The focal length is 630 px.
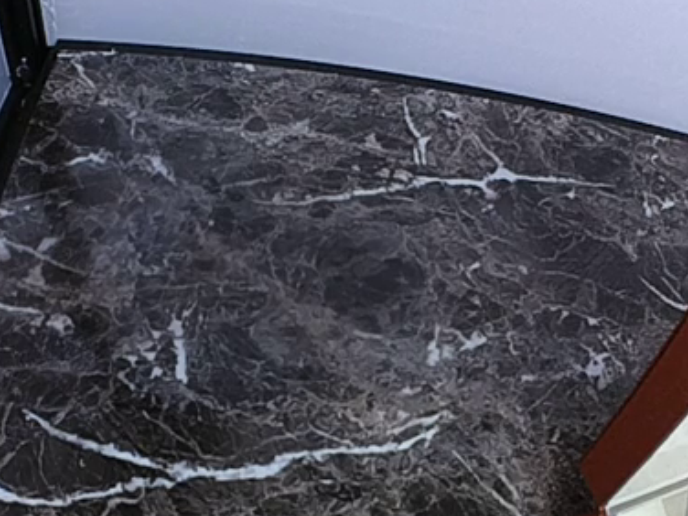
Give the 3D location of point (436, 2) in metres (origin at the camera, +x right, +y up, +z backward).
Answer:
(0.075, 0.199, -0.463)

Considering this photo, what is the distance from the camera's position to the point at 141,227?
0.376 meters

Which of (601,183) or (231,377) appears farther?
(601,183)

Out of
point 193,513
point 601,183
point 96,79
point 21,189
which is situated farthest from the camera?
point 601,183

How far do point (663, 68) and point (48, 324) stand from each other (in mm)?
545

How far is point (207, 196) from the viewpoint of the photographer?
399mm

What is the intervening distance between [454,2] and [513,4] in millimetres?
49

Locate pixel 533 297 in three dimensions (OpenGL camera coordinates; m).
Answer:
(0.127, -0.026, -0.409)

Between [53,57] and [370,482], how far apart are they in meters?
0.392

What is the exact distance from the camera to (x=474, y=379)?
0.367m

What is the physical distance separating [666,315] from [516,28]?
0.843ft

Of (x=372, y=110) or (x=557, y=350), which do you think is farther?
(x=372, y=110)

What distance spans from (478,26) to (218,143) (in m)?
0.232

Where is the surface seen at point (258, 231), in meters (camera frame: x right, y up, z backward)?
(-0.054, 0.017, -0.393)

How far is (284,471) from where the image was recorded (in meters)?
0.315

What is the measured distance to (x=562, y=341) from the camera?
0.395m

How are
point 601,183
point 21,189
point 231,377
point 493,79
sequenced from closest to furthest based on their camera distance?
point 231,377 → point 21,189 → point 601,183 → point 493,79

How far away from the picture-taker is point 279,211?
404 mm

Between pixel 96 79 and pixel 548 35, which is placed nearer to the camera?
pixel 96 79

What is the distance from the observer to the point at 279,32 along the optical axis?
0.479m

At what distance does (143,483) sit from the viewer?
0.294 m

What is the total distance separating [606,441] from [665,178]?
333 millimetres

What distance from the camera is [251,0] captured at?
45.5 cm
